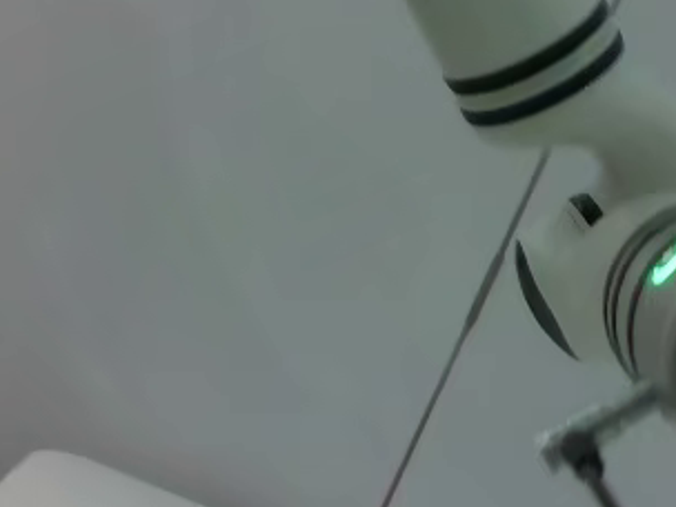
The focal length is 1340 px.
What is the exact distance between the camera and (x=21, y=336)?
0.746 metres

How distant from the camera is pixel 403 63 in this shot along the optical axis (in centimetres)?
72.4

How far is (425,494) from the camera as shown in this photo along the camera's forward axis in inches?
29.92

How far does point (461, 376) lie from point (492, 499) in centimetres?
7.4

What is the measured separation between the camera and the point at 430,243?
73.7 cm

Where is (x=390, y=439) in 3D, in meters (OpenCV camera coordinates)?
(0.029, 0.104, 0.753)

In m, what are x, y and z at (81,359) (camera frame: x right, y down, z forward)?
(-0.138, 0.057, 0.748)

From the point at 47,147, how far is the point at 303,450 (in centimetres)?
21.4

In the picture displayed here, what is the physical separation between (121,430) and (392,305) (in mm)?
163

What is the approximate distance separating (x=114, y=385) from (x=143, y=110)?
15.1 cm

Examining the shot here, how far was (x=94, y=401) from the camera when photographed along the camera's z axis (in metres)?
0.751

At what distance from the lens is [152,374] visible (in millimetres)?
749

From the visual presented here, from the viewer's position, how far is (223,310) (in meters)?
0.743

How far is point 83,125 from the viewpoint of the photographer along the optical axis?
730 mm

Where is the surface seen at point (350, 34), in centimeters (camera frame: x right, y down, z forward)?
(0.7, -11.7, 72.2)

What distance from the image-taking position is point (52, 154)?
2.401 feet

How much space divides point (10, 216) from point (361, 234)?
0.610 ft

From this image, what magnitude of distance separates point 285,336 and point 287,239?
5.4 centimetres
